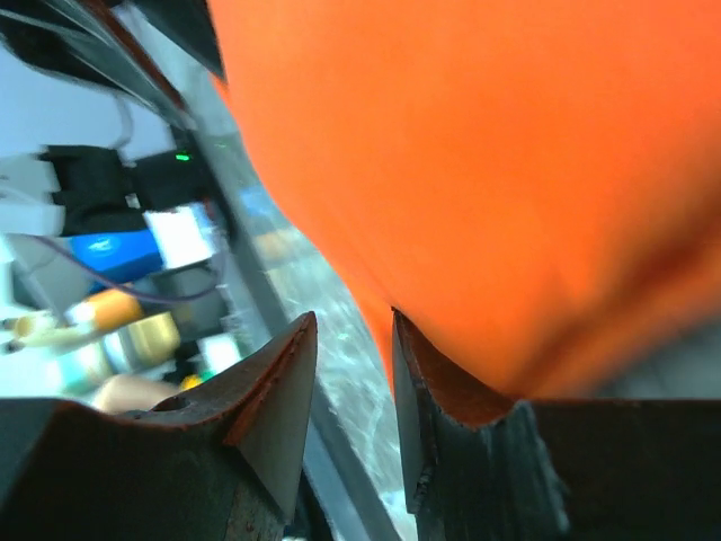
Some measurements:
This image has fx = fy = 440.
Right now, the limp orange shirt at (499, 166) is 8.0 cm from the gripper tips.
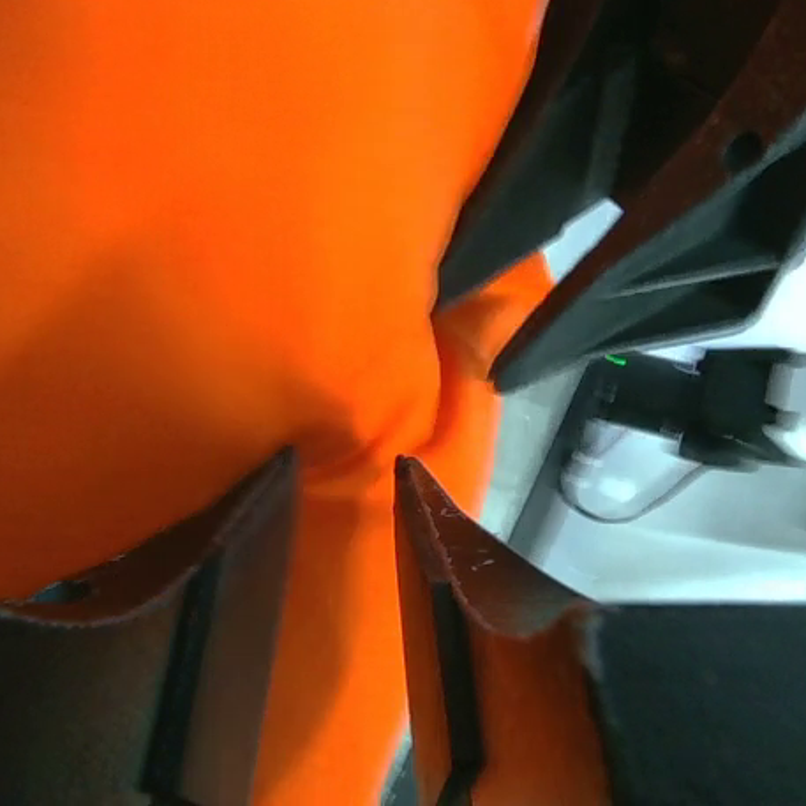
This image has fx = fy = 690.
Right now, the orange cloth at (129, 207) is 7.2 cm from the gripper tips.
